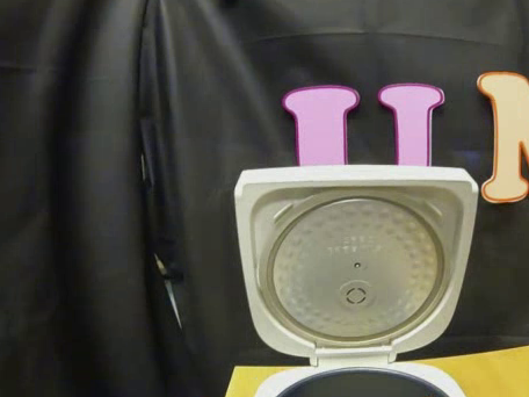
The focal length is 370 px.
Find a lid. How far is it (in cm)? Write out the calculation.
Pixel: (352, 230)
Endpoints: (242, 267), (466, 260)
Span in pixels = √((466 - 242)² + (267 - 260)²) = 224 px
Physical span ≈ 22.1 cm
Distance = focal length · physical span / span in pixels = 370 · 22.1 / 224 = 36.5 cm
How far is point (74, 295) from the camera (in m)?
0.491
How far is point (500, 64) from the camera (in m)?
0.571
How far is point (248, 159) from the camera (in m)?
0.676
